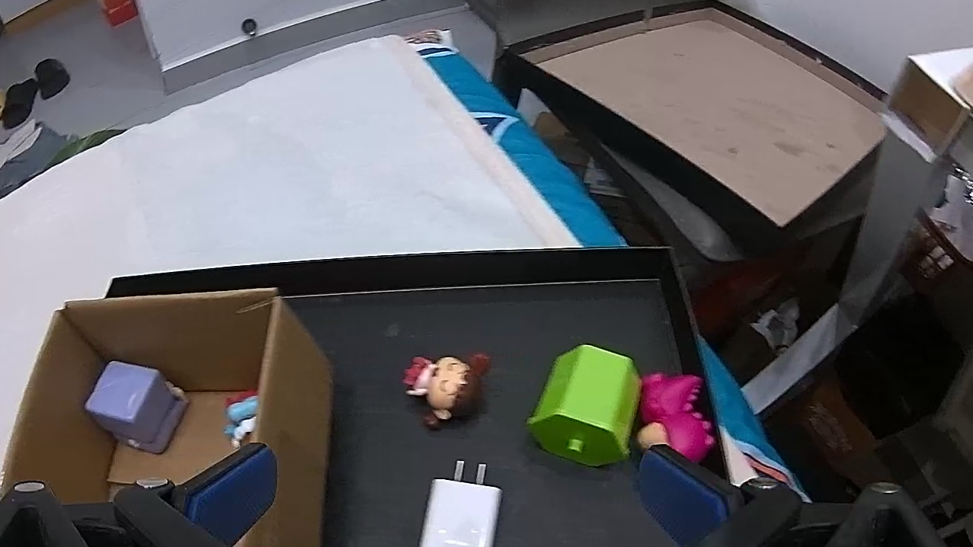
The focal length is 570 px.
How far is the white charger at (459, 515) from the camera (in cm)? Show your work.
Physical span ≈ 3.7 cm
Edge pixels: (426, 510), (496, 521)
Span in pixels = √((496 − 426)² + (521 − 510)²) = 71 px
Depth = focal length × physical span ÷ span in pixels = 570 × 3.7 ÷ 71 = 29.7 cm
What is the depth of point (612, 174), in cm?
53.9
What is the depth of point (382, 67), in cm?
55.2
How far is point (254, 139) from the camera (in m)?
0.503
